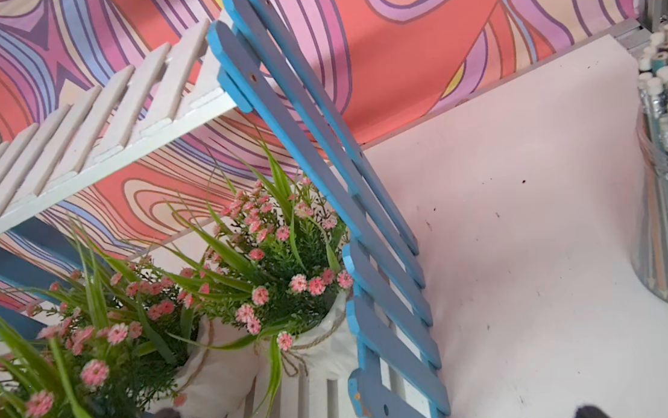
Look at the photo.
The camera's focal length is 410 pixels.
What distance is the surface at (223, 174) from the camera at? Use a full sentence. The depth at the surface at (223, 174) is 0.656 meters.
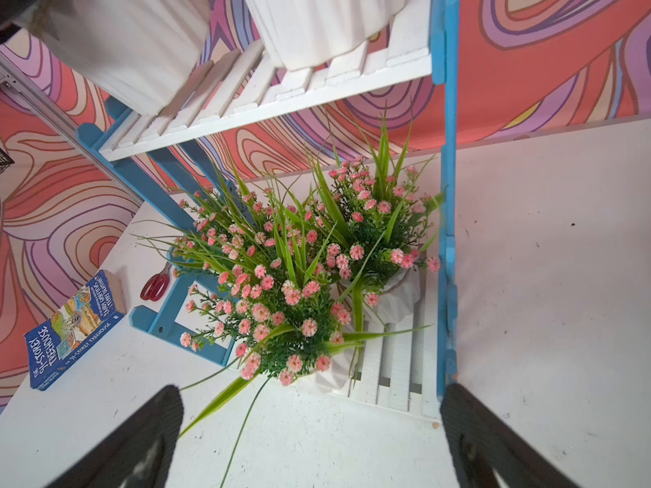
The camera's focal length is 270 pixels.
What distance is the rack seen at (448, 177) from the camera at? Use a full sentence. The depth at the rack seen at (448, 177) is 0.178 meters.
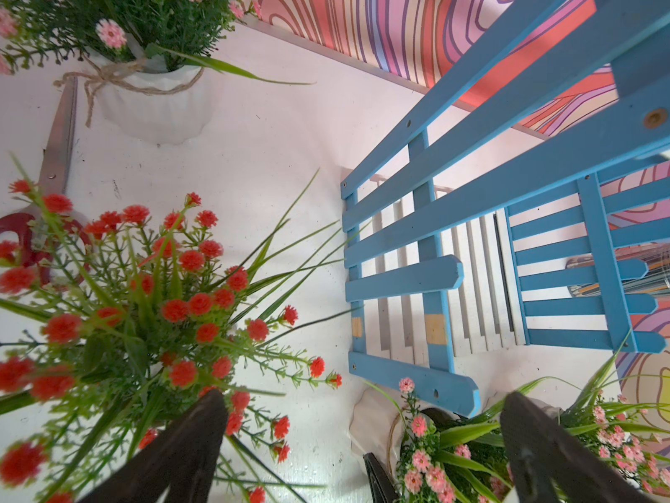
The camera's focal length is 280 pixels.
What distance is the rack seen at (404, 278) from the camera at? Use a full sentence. The depth at the rack seen at (404, 278) is 0.218 meters.
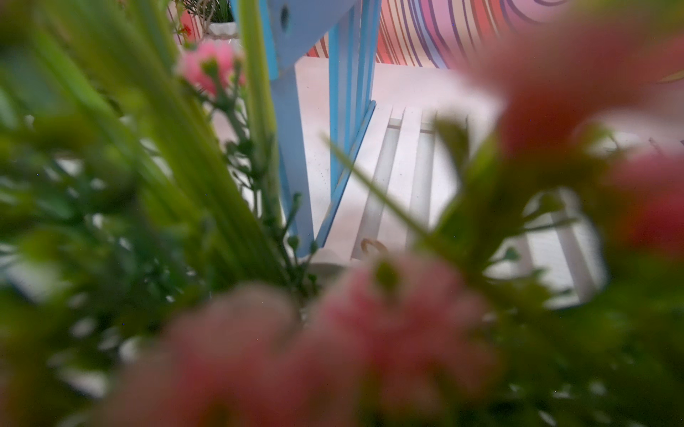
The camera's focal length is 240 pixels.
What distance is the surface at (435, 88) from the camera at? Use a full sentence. The depth at the surface at (435, 88) is 0.333 meters.
